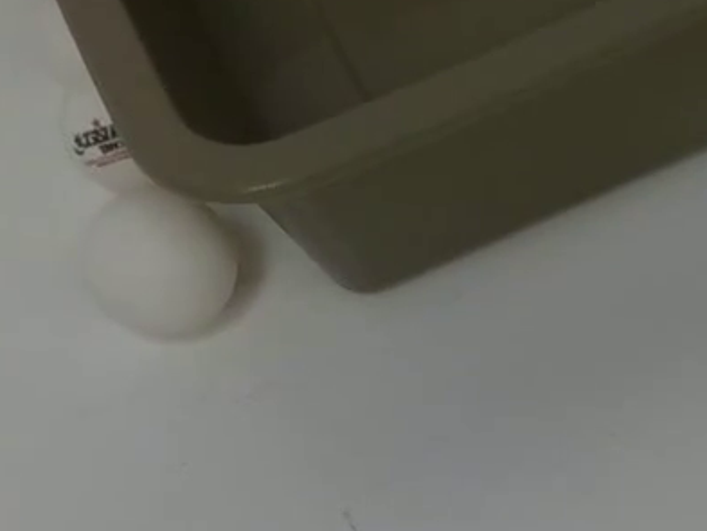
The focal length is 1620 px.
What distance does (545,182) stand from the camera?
0.441m

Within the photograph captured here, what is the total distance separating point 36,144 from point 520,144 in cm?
18.2

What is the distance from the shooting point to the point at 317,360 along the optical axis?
462 mm

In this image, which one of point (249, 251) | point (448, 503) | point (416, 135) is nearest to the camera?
point (416, 135)

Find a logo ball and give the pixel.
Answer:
(94, 141)

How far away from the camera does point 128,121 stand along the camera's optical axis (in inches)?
14.96

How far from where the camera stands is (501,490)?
42.4cm

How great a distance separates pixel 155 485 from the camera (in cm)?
44.7

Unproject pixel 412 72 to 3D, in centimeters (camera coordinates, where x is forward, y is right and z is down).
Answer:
(50.1, 1.8, -5.8)

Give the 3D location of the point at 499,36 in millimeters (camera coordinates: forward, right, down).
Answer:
(504, 45, -70)

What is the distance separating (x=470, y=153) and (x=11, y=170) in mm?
179

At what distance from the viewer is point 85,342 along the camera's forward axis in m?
0.481

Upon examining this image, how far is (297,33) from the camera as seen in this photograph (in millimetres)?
522

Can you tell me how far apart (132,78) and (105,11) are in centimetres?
2.3

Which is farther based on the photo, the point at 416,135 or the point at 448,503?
the point at 448,503

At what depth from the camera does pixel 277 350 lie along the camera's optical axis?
466mm

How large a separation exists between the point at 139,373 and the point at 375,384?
67mm

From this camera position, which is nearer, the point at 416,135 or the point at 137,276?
the point at 416,135
